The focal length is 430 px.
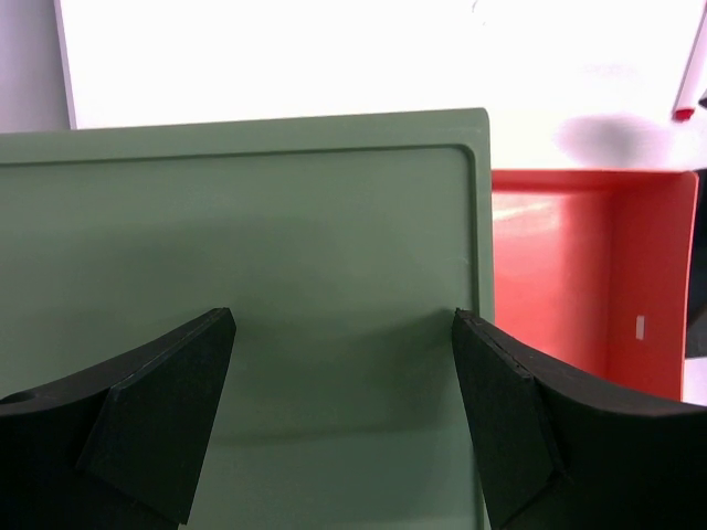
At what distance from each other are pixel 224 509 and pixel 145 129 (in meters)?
0.138

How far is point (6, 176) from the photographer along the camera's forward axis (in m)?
0.151

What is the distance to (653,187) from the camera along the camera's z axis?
0.834ft

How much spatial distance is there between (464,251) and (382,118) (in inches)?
2.08

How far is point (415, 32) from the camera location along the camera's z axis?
0.358m

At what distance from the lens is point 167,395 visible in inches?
3.96

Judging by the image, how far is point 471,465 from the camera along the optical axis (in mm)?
153

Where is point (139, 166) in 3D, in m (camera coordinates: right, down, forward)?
(-0.076, -0.035, 0.150)

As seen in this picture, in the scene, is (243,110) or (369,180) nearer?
(369,180)

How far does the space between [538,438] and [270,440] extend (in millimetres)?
105

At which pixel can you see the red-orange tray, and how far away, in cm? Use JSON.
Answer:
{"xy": [574, 277], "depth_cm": 29.5}

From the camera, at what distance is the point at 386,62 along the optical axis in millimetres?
360

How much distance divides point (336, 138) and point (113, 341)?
107 millimetres

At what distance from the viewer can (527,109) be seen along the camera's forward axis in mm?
359

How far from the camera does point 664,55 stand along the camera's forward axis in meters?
0.353

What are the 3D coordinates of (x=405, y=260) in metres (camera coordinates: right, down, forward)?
(0.017, -0.002, 0.150)
